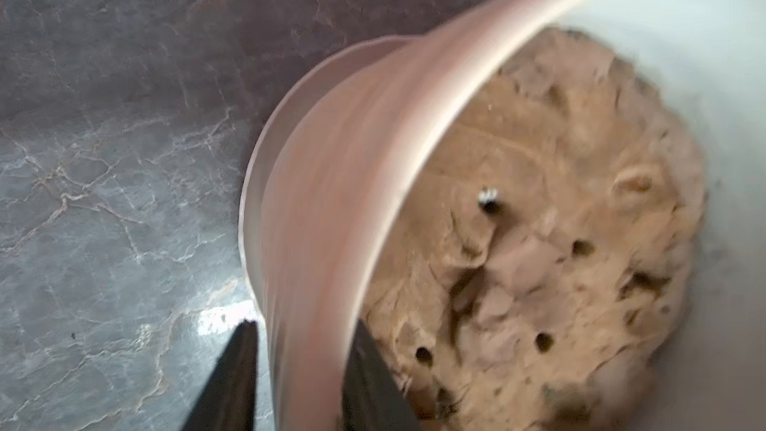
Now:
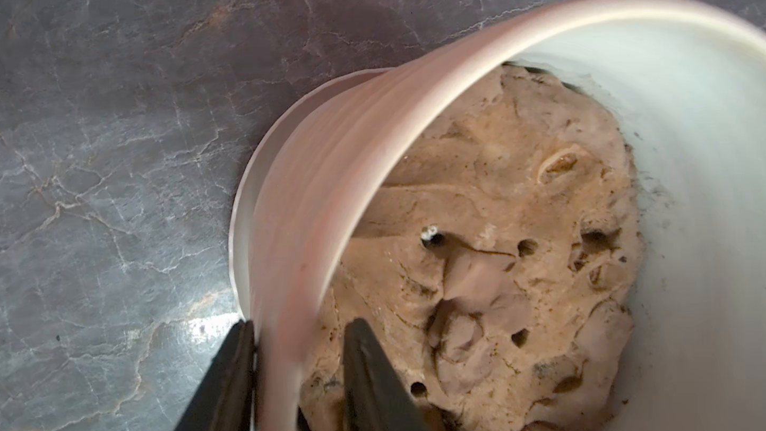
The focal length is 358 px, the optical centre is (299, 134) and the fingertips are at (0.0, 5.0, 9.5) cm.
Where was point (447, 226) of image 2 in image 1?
[508, 195]
